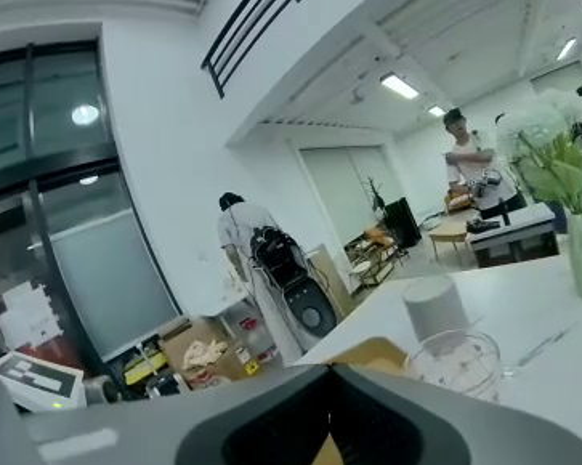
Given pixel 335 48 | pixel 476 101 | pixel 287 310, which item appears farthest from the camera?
pixel 476 101

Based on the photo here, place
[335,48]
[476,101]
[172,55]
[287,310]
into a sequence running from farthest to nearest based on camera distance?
[476,101]
[172,55]
[335,48]
[287,310]

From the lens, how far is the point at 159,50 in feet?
8.940

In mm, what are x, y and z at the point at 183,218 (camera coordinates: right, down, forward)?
(-1102, -144, 2450)

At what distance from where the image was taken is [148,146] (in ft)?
7.937

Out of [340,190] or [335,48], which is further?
[340,190]

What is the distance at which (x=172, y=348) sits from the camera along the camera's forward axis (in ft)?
5.617

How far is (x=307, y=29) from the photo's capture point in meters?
1.737

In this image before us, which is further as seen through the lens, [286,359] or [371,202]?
[371,202]

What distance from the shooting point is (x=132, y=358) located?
2002 mm

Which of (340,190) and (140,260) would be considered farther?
(340,190)

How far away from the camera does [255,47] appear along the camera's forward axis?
241.1cm

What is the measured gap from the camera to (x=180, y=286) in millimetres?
2225

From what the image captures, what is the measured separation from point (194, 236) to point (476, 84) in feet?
18.952

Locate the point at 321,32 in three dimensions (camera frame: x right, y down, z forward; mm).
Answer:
(186, -1628, 1665)

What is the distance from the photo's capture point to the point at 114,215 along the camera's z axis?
7.612 feet

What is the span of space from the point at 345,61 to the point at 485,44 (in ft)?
7.959

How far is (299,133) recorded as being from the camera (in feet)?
12.721

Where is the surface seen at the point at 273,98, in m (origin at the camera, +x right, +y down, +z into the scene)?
(-0.216, -1.401, 2.409)

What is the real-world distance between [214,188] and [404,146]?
14.609 ft

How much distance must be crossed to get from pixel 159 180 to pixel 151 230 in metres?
0.533

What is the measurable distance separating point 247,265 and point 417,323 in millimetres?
1534

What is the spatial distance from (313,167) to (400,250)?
235.7 cm
